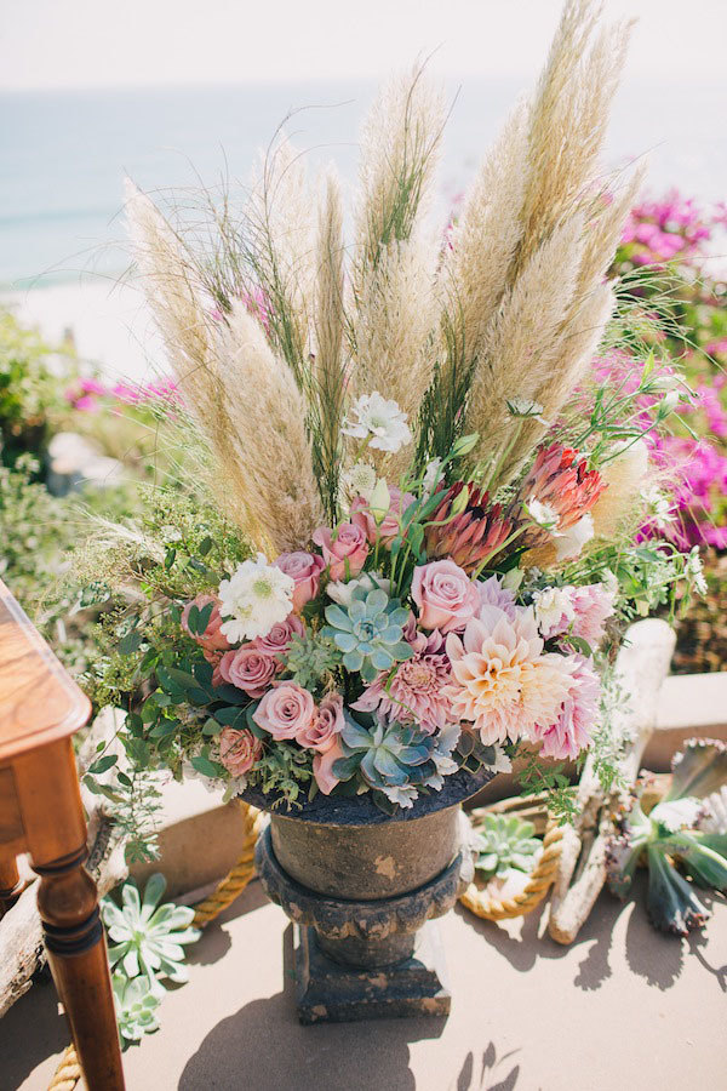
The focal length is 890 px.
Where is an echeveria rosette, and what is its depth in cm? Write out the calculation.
Position in the image: (394, 758)
Endpoints: (343, 753), (456, 765)
Apparent size = sqrt((456 - 343)^2 + (765 - 753)^2) = 114 px
True size: about 14.1 cm
Depth = focal length * true size / apparent size = 890 * 14.1 / 114 = 110.1 cm
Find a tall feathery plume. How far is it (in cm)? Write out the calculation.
Position in the image: (396, 245)
Endpoints: (389, 470), (404, 78)
Apparent size = sqrt((404 - 389)^2 + (470 - 78)^2) = 392 px
True size: about 49.5 cm
Depth = focal length * true size / apparent size = 890 * 49.5 / 392 = 112.4 cm
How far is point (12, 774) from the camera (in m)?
0.918
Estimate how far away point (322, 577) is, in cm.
113.7
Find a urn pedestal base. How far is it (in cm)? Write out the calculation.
Position in the image: (370, 984)
Endpoints: (296, 984), (446, 981)
Apparent size = sqrt((446 - 296)^2 + (984 - 981)^2) = 150 px
True size: about 24.4 cm
Depth = focal length * true size / apparent size = 890 * 24.4 / 150 = 144.8 cm
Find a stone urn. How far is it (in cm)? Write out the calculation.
Position in the image: (368, 898)
Endpoints: (354, 1017), (378, 809)
Apparent size = sqrt((378 - 354)^2 + (1017 - 809)^2) = 209 px
True size: about 30.8 cm
Depth = focal length * true size / apparent size = 890 * 30.8 / 209 = 131.2 cm
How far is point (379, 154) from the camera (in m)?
1.131
